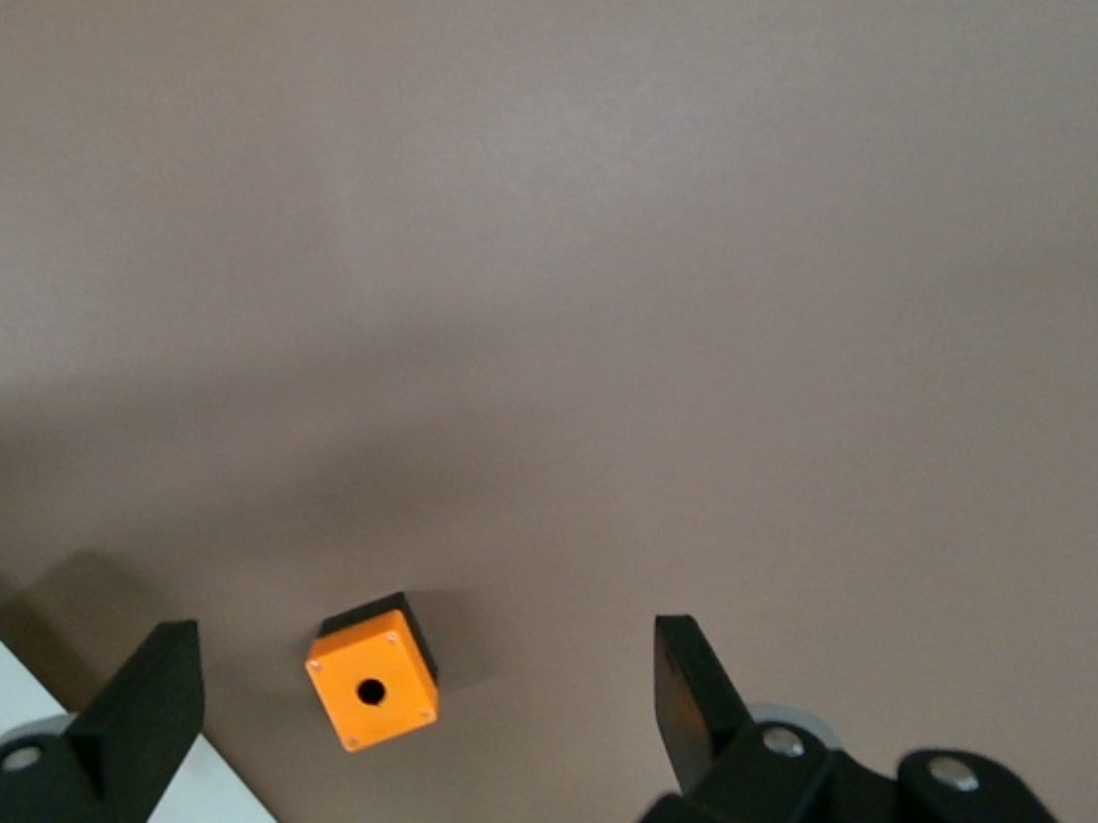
gripper aperture needed for the orange box seen at (369, 664)? (Unit: m) Just the number.
0.083
From the camera, how far is the orange box seen at (369, 664)? (Unit: m) Just the number.
0.555
